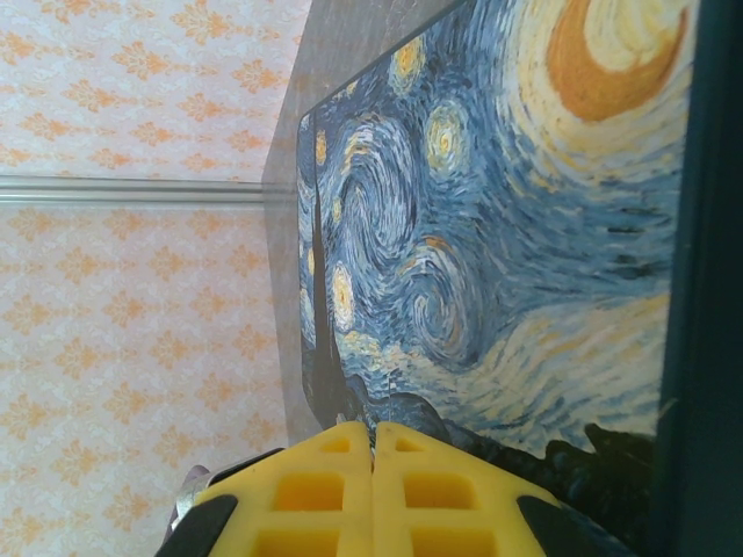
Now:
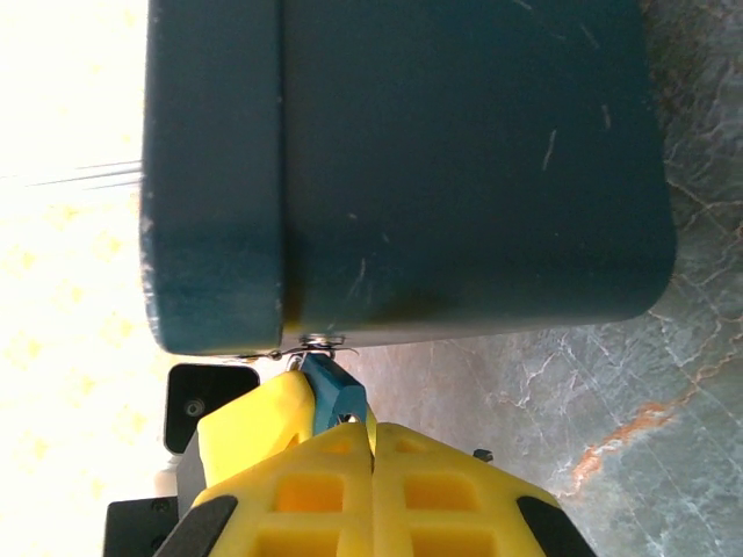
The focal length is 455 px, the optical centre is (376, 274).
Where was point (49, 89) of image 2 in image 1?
[48, 109]
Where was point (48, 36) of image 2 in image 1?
[62, 66]
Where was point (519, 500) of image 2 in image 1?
on the gripper
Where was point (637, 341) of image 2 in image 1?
out of view
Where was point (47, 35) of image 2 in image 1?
[61, 65]
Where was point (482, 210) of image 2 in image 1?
out of view
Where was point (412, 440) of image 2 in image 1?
on the gripper
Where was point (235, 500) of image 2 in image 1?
on the gripper
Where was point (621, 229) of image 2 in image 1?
out of view
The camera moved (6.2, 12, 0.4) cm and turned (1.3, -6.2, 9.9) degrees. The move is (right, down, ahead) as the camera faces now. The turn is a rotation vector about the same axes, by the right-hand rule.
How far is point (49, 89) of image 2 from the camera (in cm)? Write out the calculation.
Match in image 1: (48, 109)
Lens distortion: small
With the camera's turn undone = (48, 109) rotated by (-1.3, 6.2, -9.9) degrees = (99, 182)
Parallax in y = 182 - 89 = 93 px
Pixels from centre = 182 - 274 = -92 px
Depth = (focal length × move down - pixels from centre × move ahead) / parallax = (455 × 12 - (-92) × 0.4) / 93 = (5460 - (-36.8)) / 93 = 5496.8 / 93 = 59.1 cm
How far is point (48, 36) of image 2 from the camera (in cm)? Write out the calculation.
Match in image 1: (62, 66)
Lens distortion: small
With the camera's turn undone = (62, 66) rotated by (-1.3, 6.2, -9.9) degrees = (105, 140)
Parallax in y = 140 - 36 = 104 px
Pixels from centre = 140 - 274 = -134 px
Depth = (focal length × move down - pixels from centre × move ahead) / parallax = (455 × 12 - (-134) × 0.4) / 104 = (5460 - (-53.6)) / 104 = 5513.6 / 104 = 53.0 cm
